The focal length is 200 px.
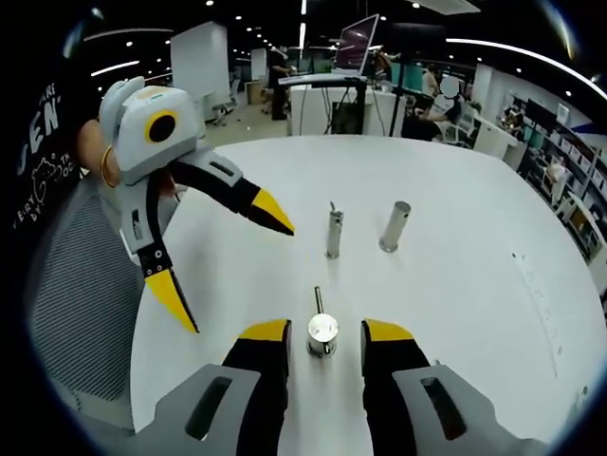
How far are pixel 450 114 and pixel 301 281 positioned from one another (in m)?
2.58

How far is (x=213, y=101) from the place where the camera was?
284.3 centimetres

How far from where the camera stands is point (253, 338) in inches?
3.36

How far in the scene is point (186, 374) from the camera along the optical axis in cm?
12.6

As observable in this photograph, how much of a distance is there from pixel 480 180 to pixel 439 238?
1.124 ft

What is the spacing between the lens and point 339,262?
0.745 feet

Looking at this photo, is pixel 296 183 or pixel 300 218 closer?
pixel 300 218

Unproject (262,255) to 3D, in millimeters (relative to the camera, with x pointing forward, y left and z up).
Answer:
(232, 64, -27)

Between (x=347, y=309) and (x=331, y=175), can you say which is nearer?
(x=347, y=309)

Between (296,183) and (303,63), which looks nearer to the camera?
(296,183)

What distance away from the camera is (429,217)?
28.5cm

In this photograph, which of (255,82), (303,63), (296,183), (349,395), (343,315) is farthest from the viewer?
(255,82)

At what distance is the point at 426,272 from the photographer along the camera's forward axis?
8.48 inches

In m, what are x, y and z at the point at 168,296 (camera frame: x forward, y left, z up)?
(0.100, 0.096, -0.042)

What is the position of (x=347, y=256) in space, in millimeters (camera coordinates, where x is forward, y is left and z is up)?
(232, -37, -29)

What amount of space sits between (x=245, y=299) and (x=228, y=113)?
4.86m

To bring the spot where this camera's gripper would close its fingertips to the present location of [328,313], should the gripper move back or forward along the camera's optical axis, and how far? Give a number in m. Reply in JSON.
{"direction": "forward", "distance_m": 0.058}

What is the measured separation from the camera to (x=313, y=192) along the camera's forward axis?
322 millimetres

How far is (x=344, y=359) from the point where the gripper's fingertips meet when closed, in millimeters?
61

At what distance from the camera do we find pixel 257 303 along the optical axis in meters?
0.19

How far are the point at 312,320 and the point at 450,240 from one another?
0.24 metres

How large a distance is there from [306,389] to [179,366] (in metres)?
0.13

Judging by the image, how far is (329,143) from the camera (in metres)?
0.47

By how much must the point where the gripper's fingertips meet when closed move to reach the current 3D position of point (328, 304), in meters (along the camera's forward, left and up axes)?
(0.065, -0.008, -0.010)

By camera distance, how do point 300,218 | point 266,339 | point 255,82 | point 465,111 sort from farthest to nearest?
point 255,82, point 465,111, point 300,218, point 266,339

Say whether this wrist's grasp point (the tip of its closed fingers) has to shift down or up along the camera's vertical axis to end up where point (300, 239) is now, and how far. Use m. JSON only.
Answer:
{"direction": "up", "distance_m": 0.052}

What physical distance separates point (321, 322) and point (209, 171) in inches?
5.86
